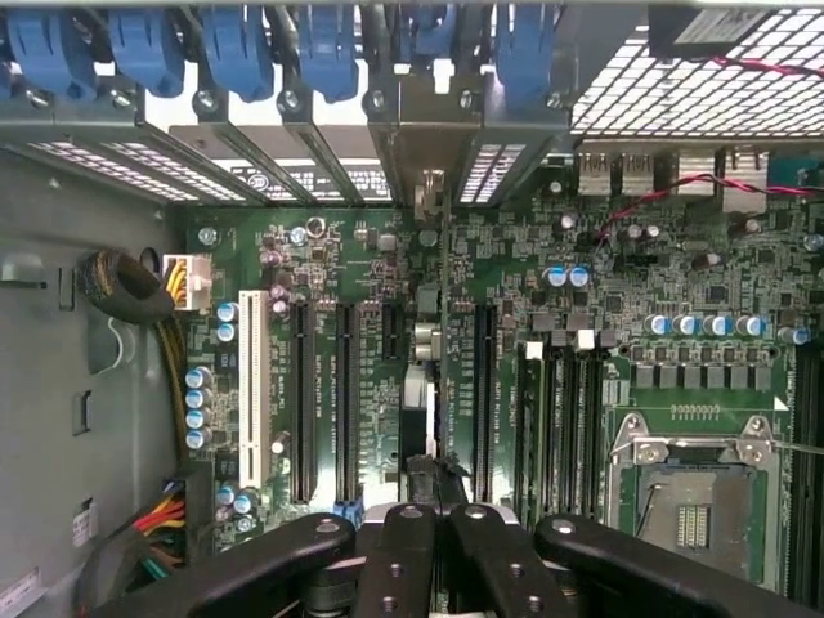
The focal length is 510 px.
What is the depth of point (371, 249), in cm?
22.9
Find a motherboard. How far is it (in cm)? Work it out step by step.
Location: (599, 372)
Edge pixels: (188, 385), (795, 394)
Size in pixels = sqrt((795 - 188)^2 + (394 - 385)^2) = 607 px
Real size ≈ 27.1 cm
Distance from the camera = focal length * real size / size in pixels = 510 * 27.1 / 607 = 22.8 cm
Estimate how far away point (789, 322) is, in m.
0.224
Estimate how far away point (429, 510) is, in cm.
11.3
